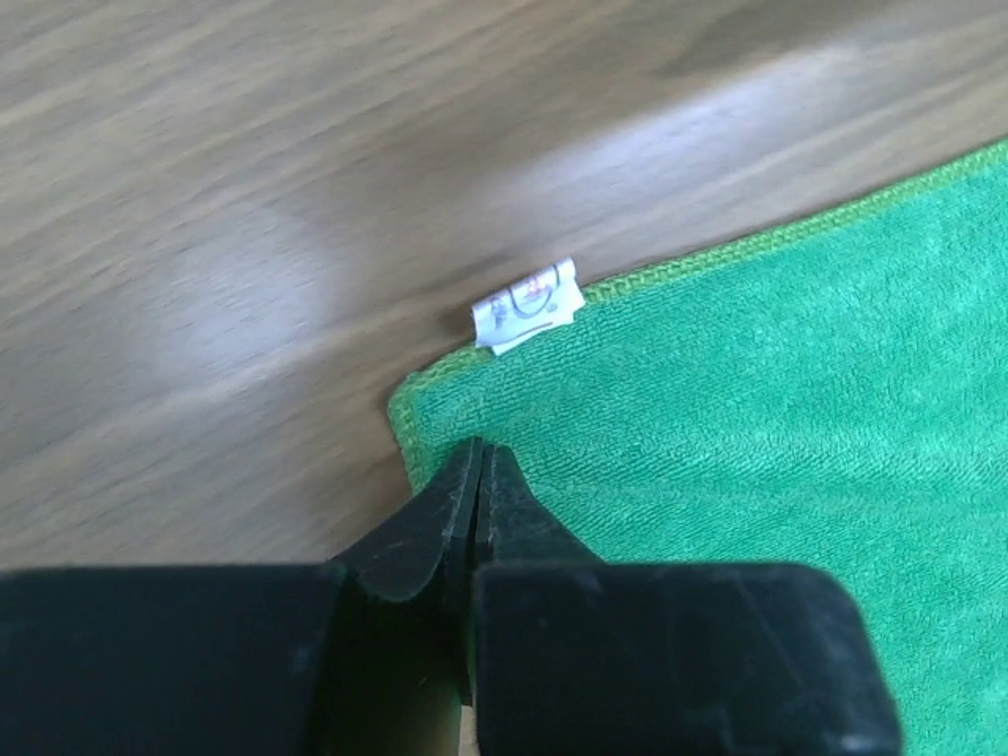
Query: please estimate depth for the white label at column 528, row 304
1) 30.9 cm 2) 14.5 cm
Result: 2
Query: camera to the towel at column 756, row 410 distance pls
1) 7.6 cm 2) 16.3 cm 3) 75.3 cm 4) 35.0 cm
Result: 2
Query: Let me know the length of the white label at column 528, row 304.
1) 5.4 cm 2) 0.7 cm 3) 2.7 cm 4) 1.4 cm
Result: 3
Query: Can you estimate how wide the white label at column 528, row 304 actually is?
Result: 1.3 cm
